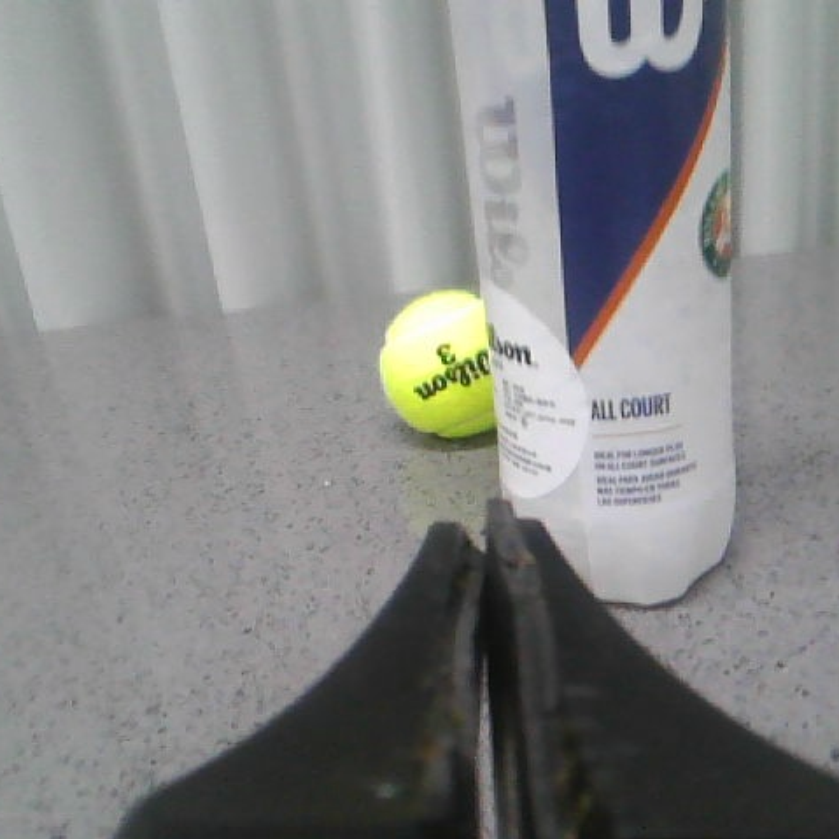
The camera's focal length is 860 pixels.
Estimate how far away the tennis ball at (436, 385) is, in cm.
38.8
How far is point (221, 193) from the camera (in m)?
0.65
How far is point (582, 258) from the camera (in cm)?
22.3
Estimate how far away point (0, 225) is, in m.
0.66
